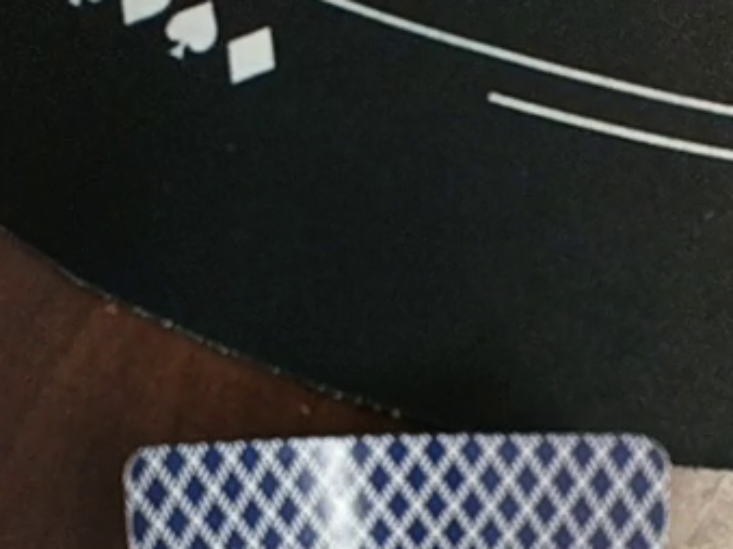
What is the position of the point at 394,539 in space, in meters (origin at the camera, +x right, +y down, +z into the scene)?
(0.003, 0.025, 0.067)

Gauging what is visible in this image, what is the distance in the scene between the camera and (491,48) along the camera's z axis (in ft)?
0.330

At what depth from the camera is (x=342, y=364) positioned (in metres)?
0.099

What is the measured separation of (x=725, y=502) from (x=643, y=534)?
3.9 centimetres

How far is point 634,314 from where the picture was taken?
0.096 m

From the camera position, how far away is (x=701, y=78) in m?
0.098

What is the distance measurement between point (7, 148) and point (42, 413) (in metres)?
0.043

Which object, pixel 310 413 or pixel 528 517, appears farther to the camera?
pixel 310 413

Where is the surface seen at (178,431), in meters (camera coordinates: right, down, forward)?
(-0.028, 0.023, 0.103)

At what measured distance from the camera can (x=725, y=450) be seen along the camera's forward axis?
9.4 centimetres

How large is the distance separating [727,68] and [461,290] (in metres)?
0.053

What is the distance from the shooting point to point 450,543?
0.218 ft

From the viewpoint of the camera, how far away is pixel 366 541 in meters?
0.067

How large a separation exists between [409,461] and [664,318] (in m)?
0.048

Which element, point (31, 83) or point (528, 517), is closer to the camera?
point (528, 517)

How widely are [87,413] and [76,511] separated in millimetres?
16

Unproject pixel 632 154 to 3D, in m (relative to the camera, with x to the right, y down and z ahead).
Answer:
(0.037, -0.018, 0.098)

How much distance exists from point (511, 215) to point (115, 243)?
0.187ft

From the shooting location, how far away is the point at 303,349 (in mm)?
100

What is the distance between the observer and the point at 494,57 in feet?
0.330

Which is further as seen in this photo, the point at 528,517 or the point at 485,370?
the point at 485,370
